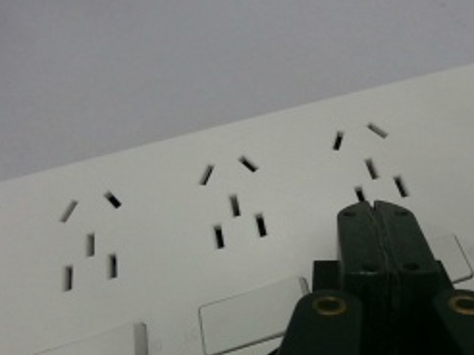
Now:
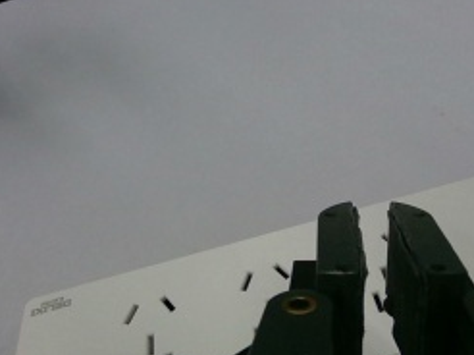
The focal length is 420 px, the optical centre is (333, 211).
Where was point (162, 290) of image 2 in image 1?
[106, 185]
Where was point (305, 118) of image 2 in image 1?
[284, 7]
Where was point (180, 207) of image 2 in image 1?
[136, 103]
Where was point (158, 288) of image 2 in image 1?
[101, 182]
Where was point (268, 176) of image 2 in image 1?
[240, 70]
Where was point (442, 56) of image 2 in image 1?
out of view
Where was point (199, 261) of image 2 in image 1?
[151, 153]
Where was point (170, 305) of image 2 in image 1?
[115, 201]
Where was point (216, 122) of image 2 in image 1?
[181, 10]
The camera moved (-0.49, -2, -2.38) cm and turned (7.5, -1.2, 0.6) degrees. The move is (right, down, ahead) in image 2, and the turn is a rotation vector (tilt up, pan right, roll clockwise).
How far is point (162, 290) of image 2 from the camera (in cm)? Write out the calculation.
Match in image 1: (106, 185)
Lens distortion: small
Without the rotation = (106, 185) rotated by (-7.5, 1.2, -0.6) degrees = (117, 242)
Parallax in y = 242 - 290 = -48 px
Pixels from centre = 242 - 211 = 31 px
Depth = (focal length * move down - pixels from centre * move ahead) / parallax = (420 * (-2) - 31 * (-2.38)) / (-48) = (-840 - (-73.78)) / (-48) = -766.22 / (-48) = 16.0 cm
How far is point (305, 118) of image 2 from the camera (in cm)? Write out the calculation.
Match in image 1: (284, 7)
Lens distortion: small
Without the rotation = (284, 7) rotated by (-7.5, 1.2, -0.6) degrees = (293, 72)
Parallax in y = 72 - 118 = -46 px
Pixels from centre = 72 - 211 = -139 px
Depth = (focal length * move down - pixels from centre * move ahead) / parallax = (420 * (-2) - (-139) * (-2.38)) / (-46) = (-840 - 330.82) / (-46) = -1170.82 / (-46) = 25.5 cm
